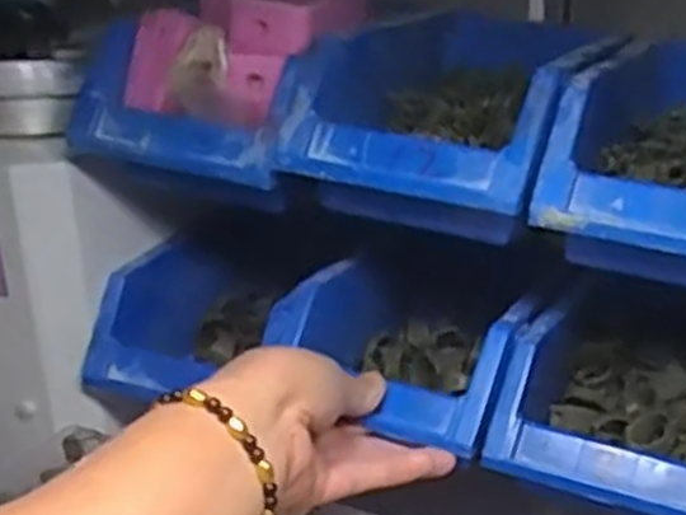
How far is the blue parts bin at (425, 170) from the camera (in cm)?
50.4
